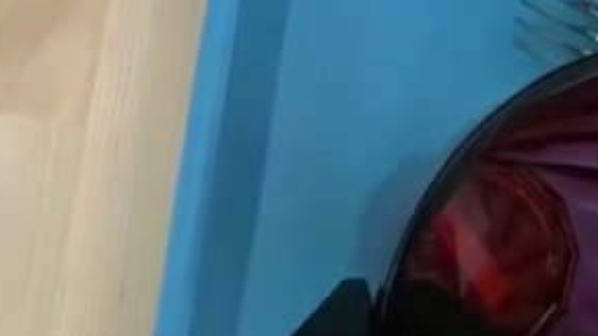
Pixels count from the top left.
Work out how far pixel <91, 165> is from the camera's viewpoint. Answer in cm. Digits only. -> 22.4
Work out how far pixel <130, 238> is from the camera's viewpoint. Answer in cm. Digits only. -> 22.2
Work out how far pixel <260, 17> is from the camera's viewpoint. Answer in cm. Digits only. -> 21.6
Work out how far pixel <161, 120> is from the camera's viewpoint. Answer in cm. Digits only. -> 22.4
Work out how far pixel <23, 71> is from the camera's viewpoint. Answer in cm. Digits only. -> 22.7
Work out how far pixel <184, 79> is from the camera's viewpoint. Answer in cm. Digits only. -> 22.4
